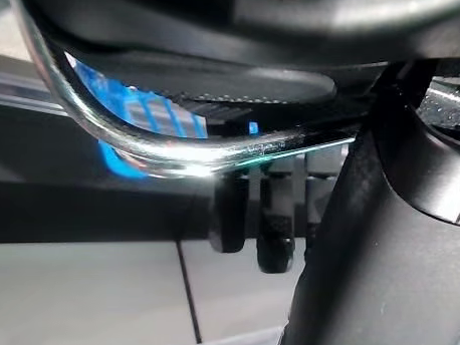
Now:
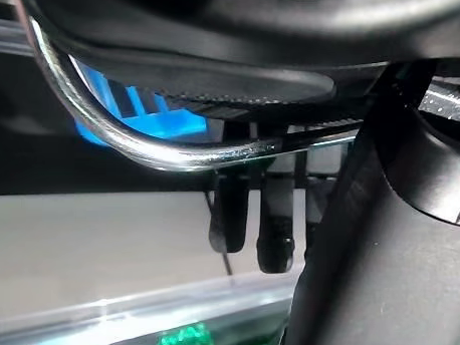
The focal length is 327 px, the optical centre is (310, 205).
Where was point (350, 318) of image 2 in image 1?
moved
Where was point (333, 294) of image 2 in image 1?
on the gripper
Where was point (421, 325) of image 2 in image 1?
moved
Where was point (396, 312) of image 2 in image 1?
moved
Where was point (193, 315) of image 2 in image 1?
out of view
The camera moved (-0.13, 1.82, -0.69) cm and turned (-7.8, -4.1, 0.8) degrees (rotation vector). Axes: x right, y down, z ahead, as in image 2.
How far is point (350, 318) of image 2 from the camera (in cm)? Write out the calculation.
Match in image 1: it moved, so can't triangulate
Depth by eye: about 7.3 cm
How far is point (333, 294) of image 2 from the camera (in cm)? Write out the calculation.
Match in image 1: it moves with the camera, so can't triangulate
Depth by eye: about 7.3 cm
